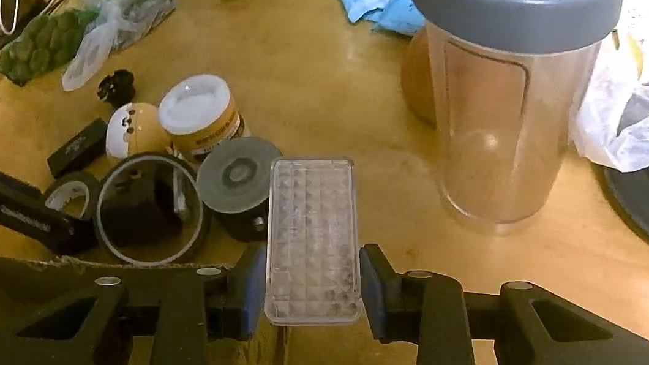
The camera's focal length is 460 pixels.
The photo shows the white-lidded jar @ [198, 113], relative to the black tape roll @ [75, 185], on the right.
In this shot, the vertical image direction of the black tape roll with respect to the white-lidded jar is down.
